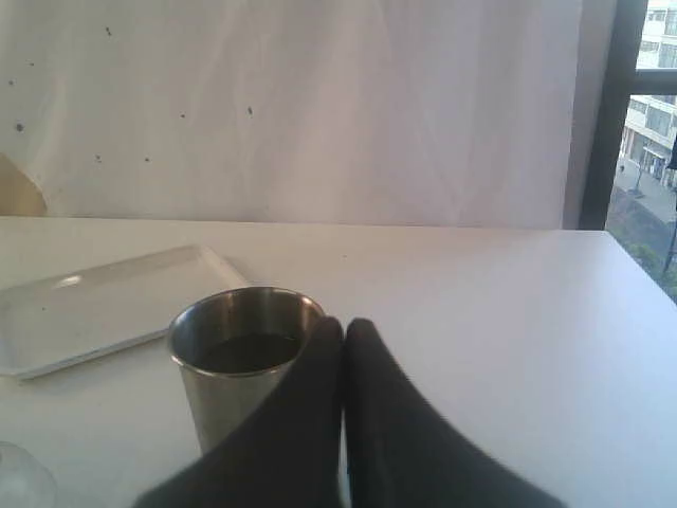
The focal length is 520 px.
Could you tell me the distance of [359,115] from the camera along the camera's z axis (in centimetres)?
69.8

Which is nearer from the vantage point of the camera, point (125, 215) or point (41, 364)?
point (41, 364)

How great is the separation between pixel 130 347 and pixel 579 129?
0.620 m

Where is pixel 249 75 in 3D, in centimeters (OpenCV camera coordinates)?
(-11.7, -20.6, 69.6)

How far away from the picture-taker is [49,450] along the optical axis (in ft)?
1.219

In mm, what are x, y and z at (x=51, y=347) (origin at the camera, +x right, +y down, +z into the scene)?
(-268, 109, 493)

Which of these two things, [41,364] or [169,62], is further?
[169,62]

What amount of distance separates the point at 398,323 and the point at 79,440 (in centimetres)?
28.6

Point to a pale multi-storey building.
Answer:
(653, 135)

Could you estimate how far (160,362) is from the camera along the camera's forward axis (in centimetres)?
46.6

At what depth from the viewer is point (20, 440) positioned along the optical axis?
0.382 metres

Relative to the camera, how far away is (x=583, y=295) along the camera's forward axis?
55.6 centimetres

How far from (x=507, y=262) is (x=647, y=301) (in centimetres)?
15.1

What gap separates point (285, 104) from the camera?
2.312 ft

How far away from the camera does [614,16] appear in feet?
2.168

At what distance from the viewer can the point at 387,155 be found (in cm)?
71.4

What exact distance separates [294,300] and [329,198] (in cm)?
44.8
